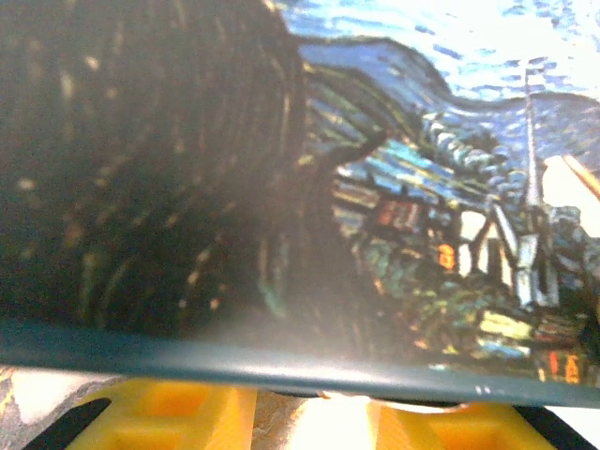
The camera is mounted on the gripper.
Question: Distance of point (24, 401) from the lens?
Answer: roughly 8.1 centimetres

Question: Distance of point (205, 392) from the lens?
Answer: roughly 6.9 centimetres

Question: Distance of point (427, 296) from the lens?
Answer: roughly 4.1 centimetres

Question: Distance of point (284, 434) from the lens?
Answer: roughly 10.3 centimetres

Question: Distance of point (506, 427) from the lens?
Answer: roughly 5.5 centimetres

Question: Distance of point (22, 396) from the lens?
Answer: roughly 8.1 centimetres

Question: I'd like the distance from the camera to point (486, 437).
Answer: roughly 5.7 centimetres

